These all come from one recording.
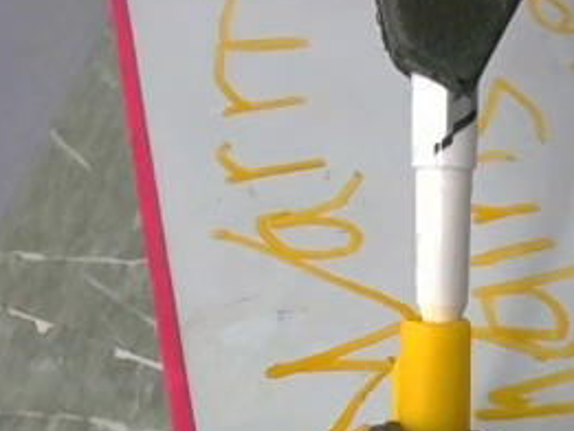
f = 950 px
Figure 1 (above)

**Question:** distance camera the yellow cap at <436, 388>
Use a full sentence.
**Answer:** The yellow cap at <436, 388> appears at a camera distance of 14.0 centimetres.

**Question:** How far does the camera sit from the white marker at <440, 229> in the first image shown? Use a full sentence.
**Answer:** The white marker at <440, 229> in the first image shown sits 14.1 centimetres from the camera.

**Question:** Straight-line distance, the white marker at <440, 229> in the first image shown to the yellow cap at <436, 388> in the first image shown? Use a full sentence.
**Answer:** The estimated distance from the yellow cap at <436, 388> in the first image shown to the white marker at <440, 229> in the first image shown is 2.4 centimetres.

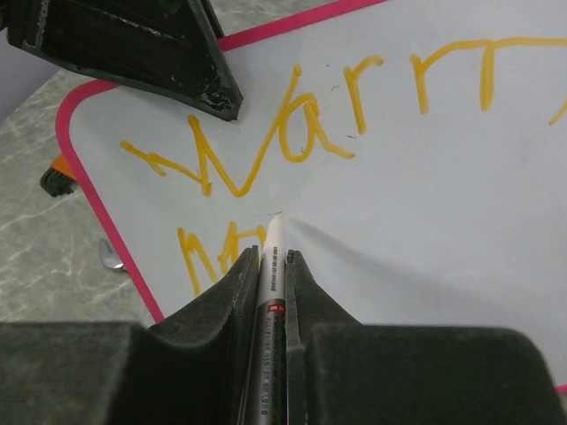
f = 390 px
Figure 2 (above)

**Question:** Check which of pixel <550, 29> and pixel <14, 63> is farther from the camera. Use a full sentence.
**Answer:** Out of pixel <550, 29> and pixel <14, 63>, the one further from the camera is pixel <14, 63>.

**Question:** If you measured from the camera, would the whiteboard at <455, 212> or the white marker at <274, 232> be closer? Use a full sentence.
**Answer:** Of the whiteboard at <455, 212> and the white marker at <274, 232>, the shallower in depth is the white marker.

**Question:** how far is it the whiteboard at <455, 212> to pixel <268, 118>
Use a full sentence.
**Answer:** Measured point to point, the whiteboard at <455, 212> and pixel <268, 118> are 11.2 centimetres apart.

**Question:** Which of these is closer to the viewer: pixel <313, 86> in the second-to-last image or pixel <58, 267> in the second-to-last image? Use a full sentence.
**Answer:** Of pixel <313, 86> in the second-to-last image and pixel <58, 267> in the second-to-last image, the one in front from the camera's view is pixel <313, 86> in the second-to-last image.

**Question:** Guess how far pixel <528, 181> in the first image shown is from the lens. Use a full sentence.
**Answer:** Along the camera's viewing axis, pixel <528, 181> in the first image shown is 31.0 centimetres out.

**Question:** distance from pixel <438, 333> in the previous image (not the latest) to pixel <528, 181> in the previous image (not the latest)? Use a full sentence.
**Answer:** Pixel <438, 333> in the previous image (not the latest) and pixel <528, 181> in the previous image (not the latest) are 18.2 centimetres apart.

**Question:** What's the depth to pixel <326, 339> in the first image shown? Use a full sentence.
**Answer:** Pixel <326, 339> in the first image shown lies at roughly 27.6 centimetres from the camera.

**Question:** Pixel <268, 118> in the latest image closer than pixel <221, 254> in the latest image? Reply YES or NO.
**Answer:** YES

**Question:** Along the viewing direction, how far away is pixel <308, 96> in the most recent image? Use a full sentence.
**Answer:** Relative to the camera, pixel <308, 96> in the most recent image sits at a depth of 17.8 centimetres.

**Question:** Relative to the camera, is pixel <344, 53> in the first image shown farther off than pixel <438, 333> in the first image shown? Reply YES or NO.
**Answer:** YES

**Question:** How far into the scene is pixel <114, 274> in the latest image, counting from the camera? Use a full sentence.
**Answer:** Pixel <114, 274> in the latest image appears at a camera distance of 39.3 centimetres.

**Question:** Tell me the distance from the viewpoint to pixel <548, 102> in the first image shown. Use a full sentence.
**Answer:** The distance from the camera to pixel <548, 102> in the first image shown is 33.4 centimetres.

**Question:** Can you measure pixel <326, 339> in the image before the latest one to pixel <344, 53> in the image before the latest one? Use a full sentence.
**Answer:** Pixel <344, 53> in the image before the latest one lies at a distance from pixel <326, 339> in the image before the latest one of about 12.4 centimetres.

